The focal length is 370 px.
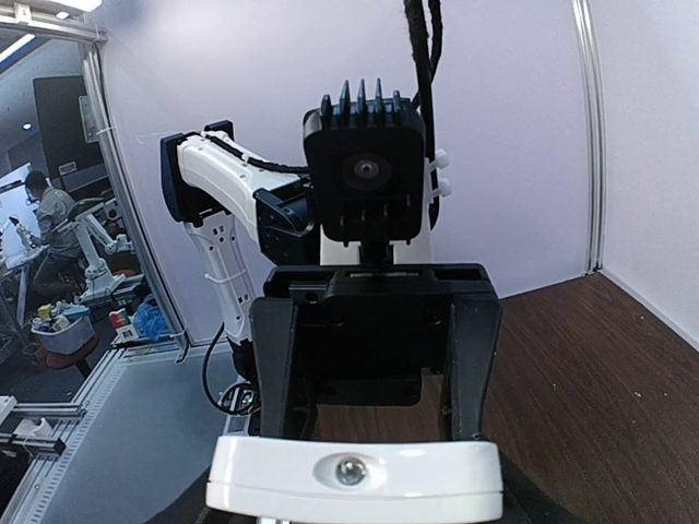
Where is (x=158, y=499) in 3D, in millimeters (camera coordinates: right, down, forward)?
(-295, 361, 423)

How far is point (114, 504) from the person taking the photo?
40.8cm

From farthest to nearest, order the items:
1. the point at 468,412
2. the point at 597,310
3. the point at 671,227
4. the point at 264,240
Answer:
the point at 597,310 → the point at 671,227 → the point at 264,240 → the point at 468,412

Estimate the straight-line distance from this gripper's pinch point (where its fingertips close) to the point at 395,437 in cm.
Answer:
45.0

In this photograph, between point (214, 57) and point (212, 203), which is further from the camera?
point (214, 57)

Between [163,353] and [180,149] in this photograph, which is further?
[163,353]

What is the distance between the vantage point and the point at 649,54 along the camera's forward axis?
45.7 cm

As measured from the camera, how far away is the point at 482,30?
595 millimetres

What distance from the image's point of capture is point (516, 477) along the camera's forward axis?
0.07 meters

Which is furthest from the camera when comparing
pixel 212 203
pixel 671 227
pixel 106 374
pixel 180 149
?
pixel 106 374

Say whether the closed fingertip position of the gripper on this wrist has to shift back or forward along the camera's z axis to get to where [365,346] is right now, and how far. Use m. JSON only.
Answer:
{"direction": "forward", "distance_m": 0.059}

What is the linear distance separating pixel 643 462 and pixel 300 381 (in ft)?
1.61

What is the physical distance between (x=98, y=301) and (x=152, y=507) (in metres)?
1.04

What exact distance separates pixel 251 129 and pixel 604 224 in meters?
0.81

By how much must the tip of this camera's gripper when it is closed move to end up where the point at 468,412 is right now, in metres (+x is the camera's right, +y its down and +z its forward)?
(0.033, -0.007, 0.013)

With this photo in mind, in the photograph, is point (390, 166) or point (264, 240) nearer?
point (390, 166)

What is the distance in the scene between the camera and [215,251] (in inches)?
18.50

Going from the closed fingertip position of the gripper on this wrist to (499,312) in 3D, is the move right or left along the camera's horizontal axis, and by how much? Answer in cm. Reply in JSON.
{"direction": "right", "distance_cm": 5.3}

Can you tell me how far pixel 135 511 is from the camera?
1.311ft

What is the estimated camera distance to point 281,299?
0.14m

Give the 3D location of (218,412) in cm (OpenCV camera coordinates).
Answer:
(-24.3, 27.3, 59.6)

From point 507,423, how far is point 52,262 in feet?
12.11

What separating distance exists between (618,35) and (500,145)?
366 mm

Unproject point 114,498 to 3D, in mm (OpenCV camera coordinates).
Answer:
(-385, 382, 419)

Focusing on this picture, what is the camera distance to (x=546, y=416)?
1.481 feet

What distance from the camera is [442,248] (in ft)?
2.48

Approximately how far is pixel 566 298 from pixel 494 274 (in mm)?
175
